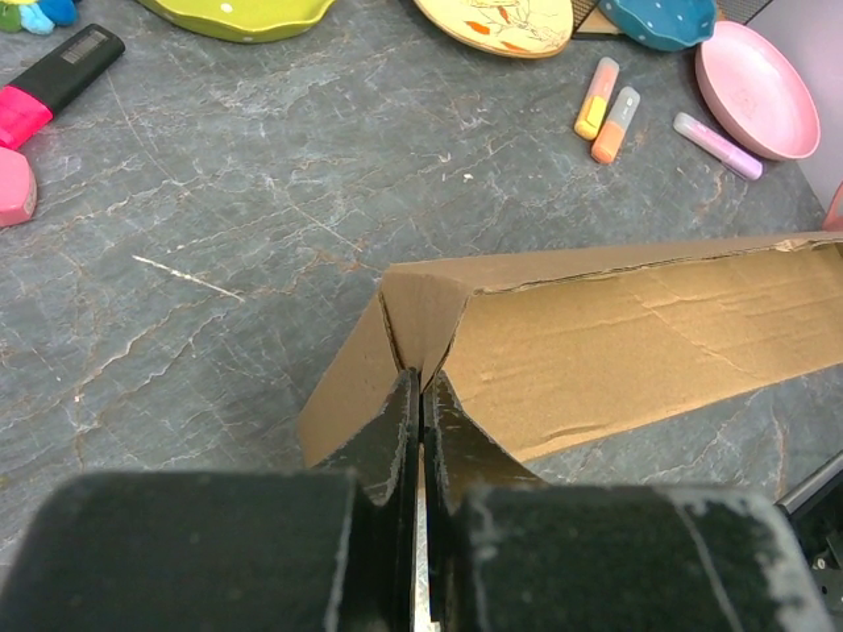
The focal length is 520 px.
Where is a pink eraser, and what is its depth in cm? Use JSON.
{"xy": [19, 190], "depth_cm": 27.4}
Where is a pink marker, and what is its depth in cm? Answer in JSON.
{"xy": [704, 137], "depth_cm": 56.2}
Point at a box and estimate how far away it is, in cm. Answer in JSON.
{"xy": [601, 341], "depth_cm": 18.6}
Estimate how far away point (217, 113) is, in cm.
35.5
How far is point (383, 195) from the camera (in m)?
0.39
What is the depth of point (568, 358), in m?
0.18
